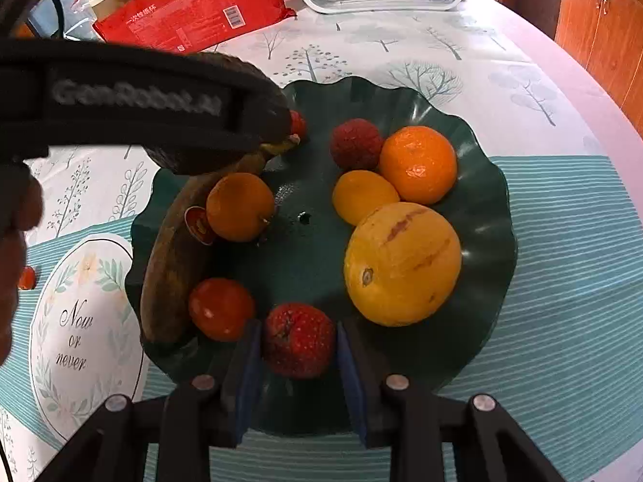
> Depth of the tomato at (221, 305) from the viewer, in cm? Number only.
14.2
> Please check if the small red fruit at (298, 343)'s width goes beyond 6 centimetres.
No.
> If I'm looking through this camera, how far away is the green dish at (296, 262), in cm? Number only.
16.7
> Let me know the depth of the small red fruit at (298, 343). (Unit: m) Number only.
0.107
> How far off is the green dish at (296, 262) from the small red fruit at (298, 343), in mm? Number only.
66
